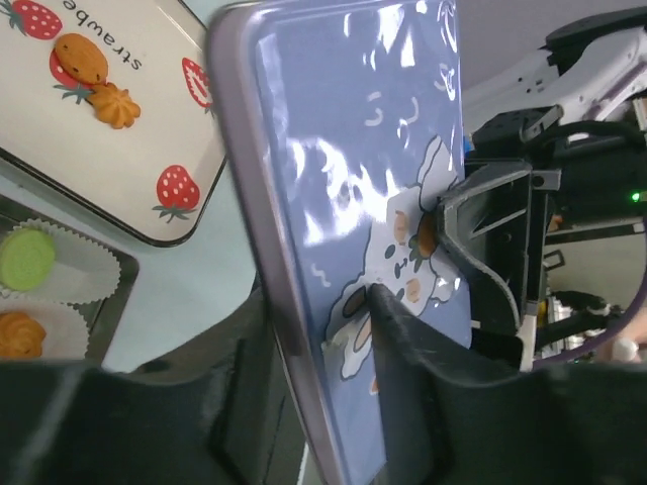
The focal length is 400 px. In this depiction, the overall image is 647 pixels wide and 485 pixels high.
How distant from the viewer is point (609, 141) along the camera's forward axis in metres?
0.255

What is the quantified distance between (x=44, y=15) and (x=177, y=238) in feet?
0.717

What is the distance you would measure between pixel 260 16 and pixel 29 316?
30.3cm

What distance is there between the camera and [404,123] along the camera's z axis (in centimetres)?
14.9

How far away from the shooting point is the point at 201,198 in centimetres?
42.7

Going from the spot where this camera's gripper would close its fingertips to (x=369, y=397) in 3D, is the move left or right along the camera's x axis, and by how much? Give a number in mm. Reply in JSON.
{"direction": "right", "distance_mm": 20}

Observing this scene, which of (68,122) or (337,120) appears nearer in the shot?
(337,120)

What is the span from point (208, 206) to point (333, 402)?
346 millimetres

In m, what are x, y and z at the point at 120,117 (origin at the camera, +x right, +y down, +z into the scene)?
(-0.193, -0.120, 0.366)

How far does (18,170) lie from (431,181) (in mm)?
315

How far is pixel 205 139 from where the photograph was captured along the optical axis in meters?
0.453

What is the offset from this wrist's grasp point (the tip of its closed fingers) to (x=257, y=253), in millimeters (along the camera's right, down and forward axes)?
(-19, -15, -31)

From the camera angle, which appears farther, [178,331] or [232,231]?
[232,231]

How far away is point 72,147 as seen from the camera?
33.7 centimetres

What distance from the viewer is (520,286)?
225 millimetres

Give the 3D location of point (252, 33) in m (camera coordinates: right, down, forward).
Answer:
(-0.018, -0.050, 0.092)

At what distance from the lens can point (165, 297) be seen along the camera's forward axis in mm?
389

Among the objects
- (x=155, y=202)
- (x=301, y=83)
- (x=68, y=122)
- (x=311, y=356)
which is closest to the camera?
(x=301, y=83)

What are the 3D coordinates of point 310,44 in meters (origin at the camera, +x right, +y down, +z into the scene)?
(-0.004, -0.054, 0.106)

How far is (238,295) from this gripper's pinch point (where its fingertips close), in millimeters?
333

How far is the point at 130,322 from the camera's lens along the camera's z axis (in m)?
0.358

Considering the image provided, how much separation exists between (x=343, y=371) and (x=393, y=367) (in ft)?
0.195

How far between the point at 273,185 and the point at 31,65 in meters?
0.341

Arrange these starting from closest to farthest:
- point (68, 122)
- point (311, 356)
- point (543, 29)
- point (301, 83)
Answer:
1. point (301, 83)
2. point (311, 356)
3. point (68, 122)
4. point (543, 29)

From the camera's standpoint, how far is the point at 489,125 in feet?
1.139

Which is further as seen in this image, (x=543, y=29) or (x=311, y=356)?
(x=543, y=29)

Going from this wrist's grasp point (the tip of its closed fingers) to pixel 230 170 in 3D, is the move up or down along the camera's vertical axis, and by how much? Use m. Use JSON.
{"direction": "up", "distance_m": 0.038}
